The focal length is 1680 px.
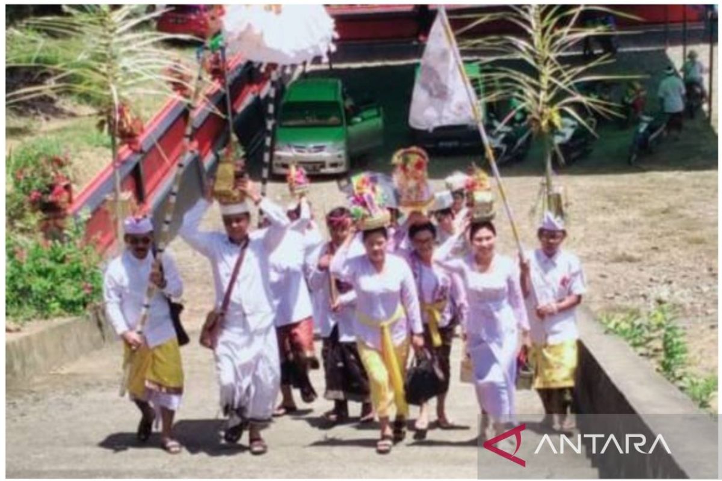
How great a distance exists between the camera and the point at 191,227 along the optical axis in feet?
33.5

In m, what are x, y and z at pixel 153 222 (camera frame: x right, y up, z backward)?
(-2.76, 0.24, -22.39)

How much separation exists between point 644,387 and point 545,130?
10.3ft

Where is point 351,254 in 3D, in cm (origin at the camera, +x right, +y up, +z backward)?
(-6, -9, -1061)

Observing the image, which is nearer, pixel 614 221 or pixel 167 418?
pixel 167 418

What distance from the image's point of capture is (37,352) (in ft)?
46.2

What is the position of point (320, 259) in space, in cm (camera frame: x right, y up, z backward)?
(-27, -13, -1152)

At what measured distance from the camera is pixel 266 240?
33.7ft

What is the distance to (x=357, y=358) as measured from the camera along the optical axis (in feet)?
36.9

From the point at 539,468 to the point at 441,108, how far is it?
244 centimetres

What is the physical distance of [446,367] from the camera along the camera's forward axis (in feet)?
35.3

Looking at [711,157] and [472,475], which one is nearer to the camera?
[472,475]

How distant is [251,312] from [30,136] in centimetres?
1374

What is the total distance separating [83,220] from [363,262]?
730cm

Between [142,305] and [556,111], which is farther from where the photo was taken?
[556,111]

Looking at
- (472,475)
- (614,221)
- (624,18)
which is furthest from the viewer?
(624,18)

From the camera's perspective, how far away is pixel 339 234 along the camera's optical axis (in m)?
11.3

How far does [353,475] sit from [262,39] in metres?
2.68

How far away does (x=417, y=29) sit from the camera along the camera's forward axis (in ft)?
136

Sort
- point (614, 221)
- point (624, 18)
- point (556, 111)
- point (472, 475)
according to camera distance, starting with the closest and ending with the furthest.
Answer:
point (472, 475)
point (556, 111)
point (614, 221)
point (624, 18)

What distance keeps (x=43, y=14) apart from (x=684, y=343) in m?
15.7

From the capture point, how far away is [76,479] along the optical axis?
955 cm

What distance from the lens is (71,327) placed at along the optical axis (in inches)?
599
